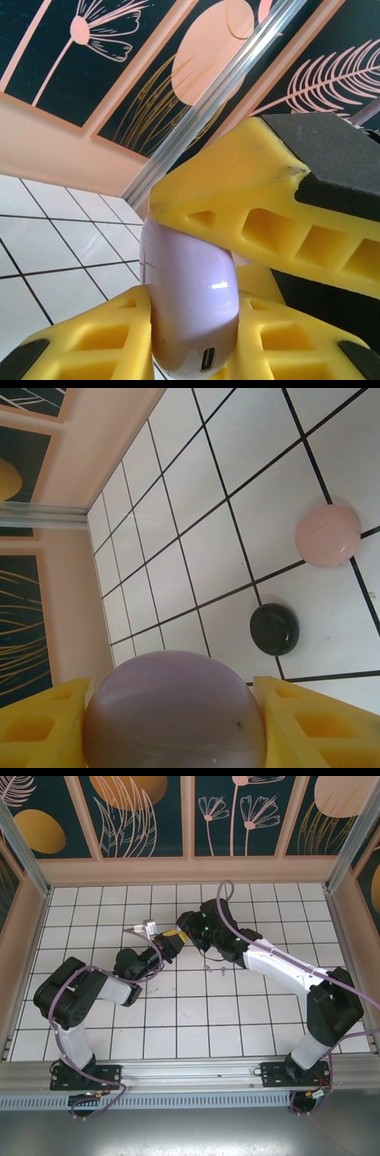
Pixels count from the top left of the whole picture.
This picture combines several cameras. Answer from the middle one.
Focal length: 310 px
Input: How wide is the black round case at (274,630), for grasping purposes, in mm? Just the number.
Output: 45
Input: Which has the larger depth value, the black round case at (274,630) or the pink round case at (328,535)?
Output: black round case
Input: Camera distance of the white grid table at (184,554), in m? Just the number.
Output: 0.422
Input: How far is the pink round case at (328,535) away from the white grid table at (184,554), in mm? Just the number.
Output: 210
